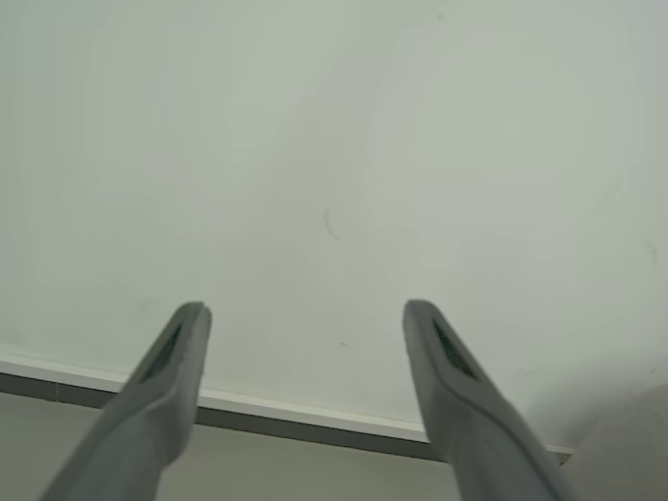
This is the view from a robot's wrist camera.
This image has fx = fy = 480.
In camera coordinates, the spot at pixel 520,343 has a depth of 0.706 meters.
In camera coordinates, the spot at pixel 368,315 has a depth of 0.657 meters.
In camera coordinates, the spot at pixel 250,188 has a depth of 0.557 meters.
In camera coordinates, the spot at pixel 131,187 has a depth of 0.540 meters.
